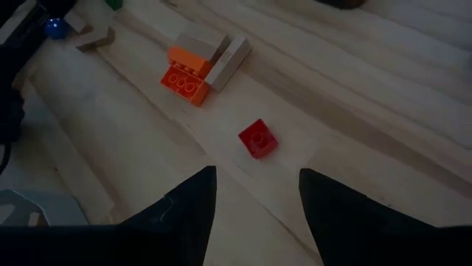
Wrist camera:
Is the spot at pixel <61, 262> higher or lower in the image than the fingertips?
lower
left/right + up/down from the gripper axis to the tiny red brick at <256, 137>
right by 0.009 m / down by 0.041 m
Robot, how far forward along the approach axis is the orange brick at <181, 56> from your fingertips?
0.243 m
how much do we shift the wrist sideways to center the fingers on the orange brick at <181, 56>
left by 0.089 m
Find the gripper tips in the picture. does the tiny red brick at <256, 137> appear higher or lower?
higher
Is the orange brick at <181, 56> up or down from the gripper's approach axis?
up
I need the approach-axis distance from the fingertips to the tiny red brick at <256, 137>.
0.152 m
